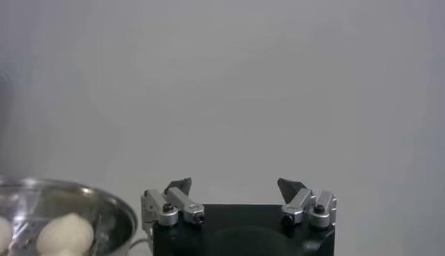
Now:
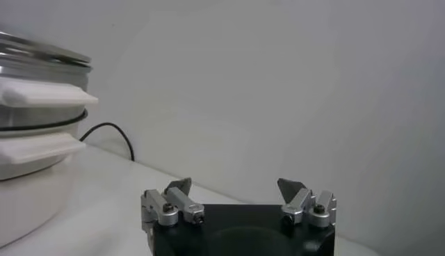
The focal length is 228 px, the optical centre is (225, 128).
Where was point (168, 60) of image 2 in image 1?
[208, 182]
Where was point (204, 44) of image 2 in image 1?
[244, 172]
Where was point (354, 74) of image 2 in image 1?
[411, 229]
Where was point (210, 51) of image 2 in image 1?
[249, 180]
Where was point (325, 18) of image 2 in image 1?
[371, 163]
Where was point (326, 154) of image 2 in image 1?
out of view
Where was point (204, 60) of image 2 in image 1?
[243, 188]
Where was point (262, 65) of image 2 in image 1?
hidden
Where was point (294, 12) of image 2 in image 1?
[336, 153]
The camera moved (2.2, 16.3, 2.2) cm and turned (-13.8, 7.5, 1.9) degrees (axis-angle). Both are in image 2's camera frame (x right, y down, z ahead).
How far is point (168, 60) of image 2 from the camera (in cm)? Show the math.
Match in image 1: (208, 182)
Lens distortion: small
Corrected for the turn = (208, 182) rotated by (13.8, -7.5, -1.9) degrees = (179, 128)
Shift in y = 128 - 60 = 68 px
Pixels from centre = 128 - 128 = 0 px
Depth = (focal length · move down - pixels from centre · move ahead) / shift = (228 · 16.3 - 0 · 2.2) / 68 = (3716.4 - 0) / 68 = 3716.4 / 68 = 54.7 cm
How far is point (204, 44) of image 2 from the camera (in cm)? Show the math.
Match in image 1: (244, 172)
Lens distortion: small
Corrected for the turn = (244, 172) rotated by (13.8, -7.5, -1.9) degrees = (214, 116)
Shift in y = 116 - 44 = 72 px
Pixels from centre = 116 - 128 = -12 px
Depth = (focal length · move down - pixels from centre · move ahead) / shift = (228 · 16.3 - (-12) · 2.2) / 72 = (3716.4 - (-26.4)) / 72 = 3742.8 / 72 = 52.0 cm
